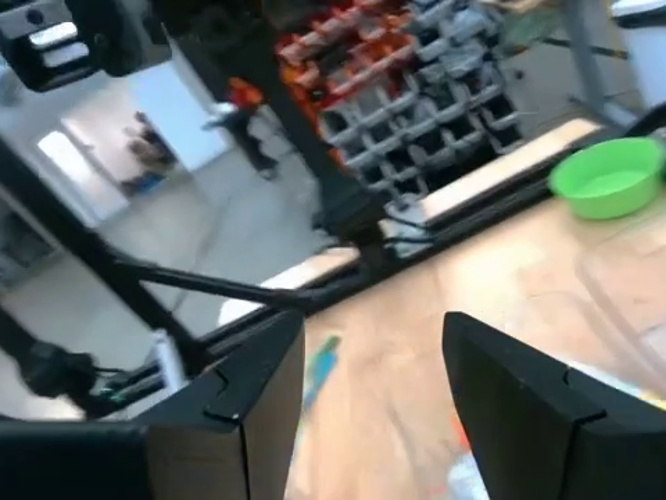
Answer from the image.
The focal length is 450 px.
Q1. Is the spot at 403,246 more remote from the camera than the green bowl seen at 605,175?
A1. Yes.

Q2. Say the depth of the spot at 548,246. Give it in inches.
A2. 22.0 inches.

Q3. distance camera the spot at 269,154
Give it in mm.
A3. 2714 millimetres.

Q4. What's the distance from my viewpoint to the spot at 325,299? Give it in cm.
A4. 71.4 centimetres.

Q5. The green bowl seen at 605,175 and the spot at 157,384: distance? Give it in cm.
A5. 77.2 centimetres.

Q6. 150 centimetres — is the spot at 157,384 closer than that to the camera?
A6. Yes.

